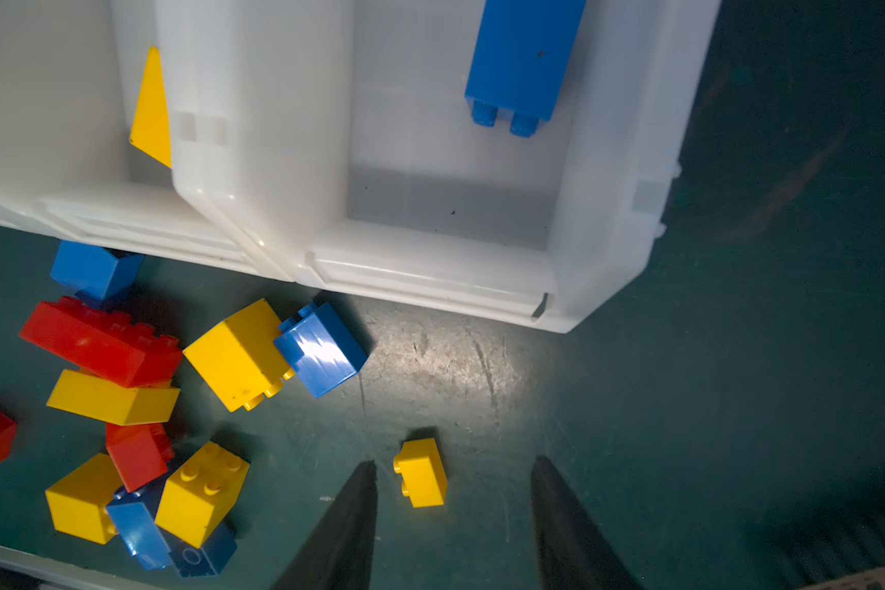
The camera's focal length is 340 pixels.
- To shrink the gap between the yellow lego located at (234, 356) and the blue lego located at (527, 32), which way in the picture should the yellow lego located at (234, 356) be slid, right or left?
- Right.
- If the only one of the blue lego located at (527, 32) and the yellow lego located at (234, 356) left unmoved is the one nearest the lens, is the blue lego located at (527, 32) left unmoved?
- Yes.
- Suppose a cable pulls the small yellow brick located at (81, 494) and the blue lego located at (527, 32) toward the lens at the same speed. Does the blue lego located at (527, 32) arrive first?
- Yes.
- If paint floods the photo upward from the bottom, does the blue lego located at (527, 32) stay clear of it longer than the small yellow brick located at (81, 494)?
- Yes.
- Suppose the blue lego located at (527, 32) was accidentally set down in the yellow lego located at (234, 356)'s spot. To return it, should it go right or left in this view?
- Right.
